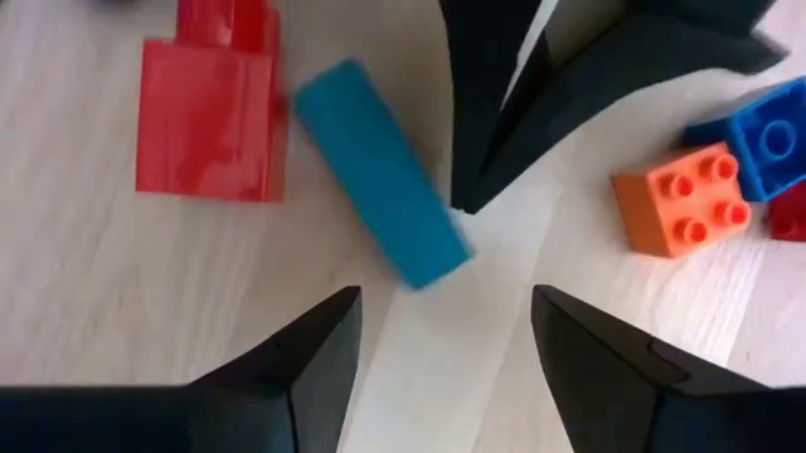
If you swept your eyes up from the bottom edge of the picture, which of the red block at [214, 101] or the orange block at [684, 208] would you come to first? the orange block
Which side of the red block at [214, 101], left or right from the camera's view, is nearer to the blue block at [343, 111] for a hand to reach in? right
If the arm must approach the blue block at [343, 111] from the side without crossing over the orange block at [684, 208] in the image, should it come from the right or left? left
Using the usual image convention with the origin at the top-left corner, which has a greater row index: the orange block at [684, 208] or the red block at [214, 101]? the orange block
